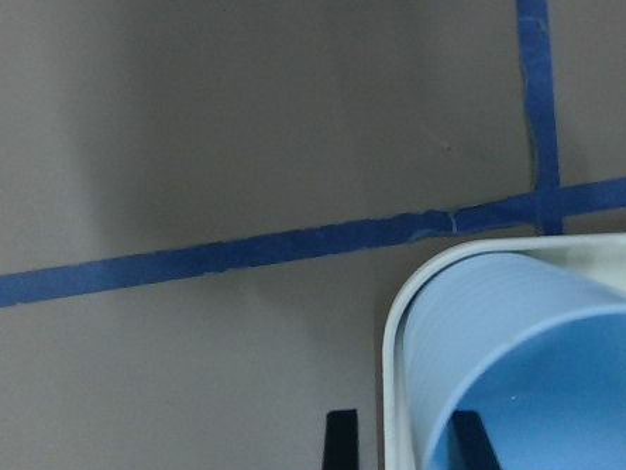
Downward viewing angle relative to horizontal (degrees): 77
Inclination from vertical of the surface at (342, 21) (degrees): 90
